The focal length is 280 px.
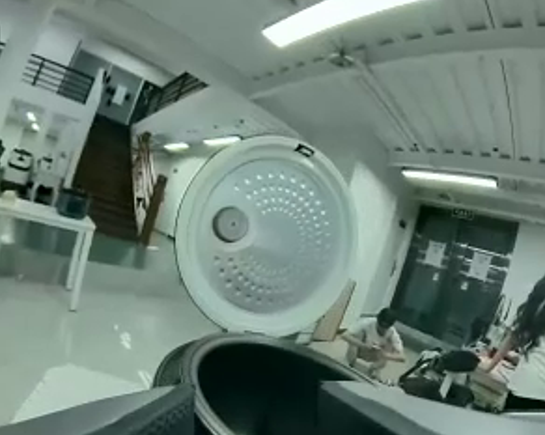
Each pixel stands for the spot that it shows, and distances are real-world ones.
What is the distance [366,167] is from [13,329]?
13.125ft

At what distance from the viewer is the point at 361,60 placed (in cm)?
217.0

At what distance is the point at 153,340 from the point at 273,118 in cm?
303.8

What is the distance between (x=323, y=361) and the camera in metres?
0.320

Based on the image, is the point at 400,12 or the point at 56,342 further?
the point at 400,12

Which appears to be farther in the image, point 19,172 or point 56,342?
point 19,172

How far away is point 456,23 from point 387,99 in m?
1.138

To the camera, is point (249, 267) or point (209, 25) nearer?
point (249, 267)

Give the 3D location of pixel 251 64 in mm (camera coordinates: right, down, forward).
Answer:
(-225, -1732, 3014)

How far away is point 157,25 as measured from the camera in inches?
99.07

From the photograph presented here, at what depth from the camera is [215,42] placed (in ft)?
8.996

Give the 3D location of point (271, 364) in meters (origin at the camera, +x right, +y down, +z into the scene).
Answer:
(0.000, 0.177, 0.312)

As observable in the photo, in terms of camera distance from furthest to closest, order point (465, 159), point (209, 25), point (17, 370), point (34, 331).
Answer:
point (465, 159) > point (209, 25) > point (34, 331) > point (17, 370)

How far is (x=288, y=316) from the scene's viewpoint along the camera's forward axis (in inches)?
15.11

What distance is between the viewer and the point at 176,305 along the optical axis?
9.517ft

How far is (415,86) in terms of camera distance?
2502 millimetres

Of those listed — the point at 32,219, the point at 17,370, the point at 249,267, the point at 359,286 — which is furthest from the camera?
the point at 359,286

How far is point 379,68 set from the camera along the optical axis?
2187 millimetres

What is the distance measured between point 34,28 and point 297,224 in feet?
10.215

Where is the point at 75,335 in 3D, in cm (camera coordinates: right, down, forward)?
(-140.0, 81.5, 163.3)

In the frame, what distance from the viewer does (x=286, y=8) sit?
204.5 cm

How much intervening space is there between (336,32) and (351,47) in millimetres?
205

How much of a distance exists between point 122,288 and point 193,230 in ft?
9.888
